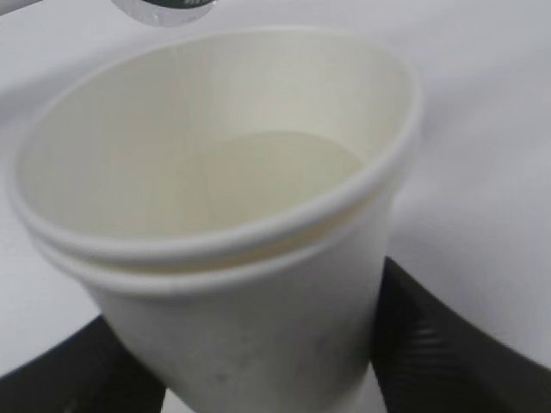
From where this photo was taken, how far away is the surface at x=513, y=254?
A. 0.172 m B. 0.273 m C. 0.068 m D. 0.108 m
A.
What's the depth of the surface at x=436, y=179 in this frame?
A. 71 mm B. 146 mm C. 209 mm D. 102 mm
C.
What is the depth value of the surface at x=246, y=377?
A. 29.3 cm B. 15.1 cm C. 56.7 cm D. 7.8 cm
D.
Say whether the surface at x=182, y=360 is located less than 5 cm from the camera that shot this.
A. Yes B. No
B.
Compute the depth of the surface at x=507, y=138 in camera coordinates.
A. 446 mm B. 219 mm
B.
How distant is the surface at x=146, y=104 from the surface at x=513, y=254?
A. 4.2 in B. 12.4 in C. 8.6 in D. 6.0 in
D.
